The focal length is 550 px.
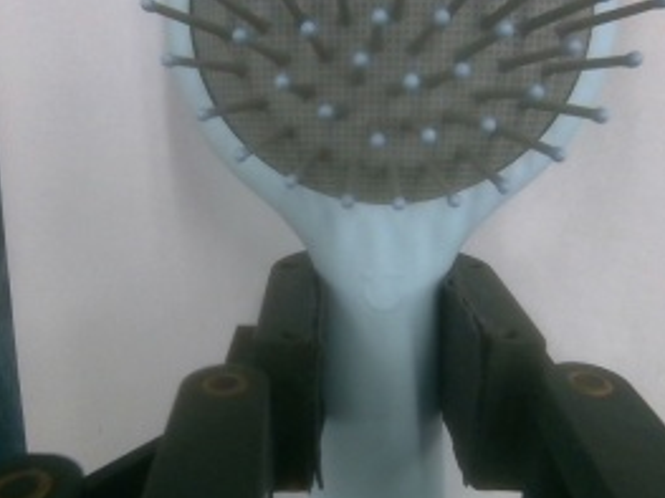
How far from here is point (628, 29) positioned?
124 millimetres

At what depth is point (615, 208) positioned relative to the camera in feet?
0.405

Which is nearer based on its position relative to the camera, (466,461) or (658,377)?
(466,461)

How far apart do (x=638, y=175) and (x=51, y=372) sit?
14.3cm

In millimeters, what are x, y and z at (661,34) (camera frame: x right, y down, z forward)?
(74, -48, 124)

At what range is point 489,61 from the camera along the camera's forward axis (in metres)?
0.083

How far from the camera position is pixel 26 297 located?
0.421 ft

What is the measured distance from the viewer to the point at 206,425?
6.1cm

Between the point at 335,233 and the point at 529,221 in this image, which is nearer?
the point at 335,233

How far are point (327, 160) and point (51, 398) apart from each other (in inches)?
3.65

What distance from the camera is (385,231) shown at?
0.284ft

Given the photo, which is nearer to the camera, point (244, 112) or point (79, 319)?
point (244, 112)

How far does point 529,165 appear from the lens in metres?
0.085

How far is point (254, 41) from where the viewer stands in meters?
0.082

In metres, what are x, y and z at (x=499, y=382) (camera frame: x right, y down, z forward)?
(0.022, 0.018, 0.074)

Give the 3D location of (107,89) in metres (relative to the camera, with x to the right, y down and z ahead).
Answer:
(-0.052, -0.037, 0.127)

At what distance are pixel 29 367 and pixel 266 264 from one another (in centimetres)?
6.2

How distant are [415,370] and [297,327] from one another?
2.4 centimetres

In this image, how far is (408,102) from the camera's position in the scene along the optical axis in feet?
0.274

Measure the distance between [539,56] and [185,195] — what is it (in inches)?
3.17

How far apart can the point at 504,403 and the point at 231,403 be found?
37 mm
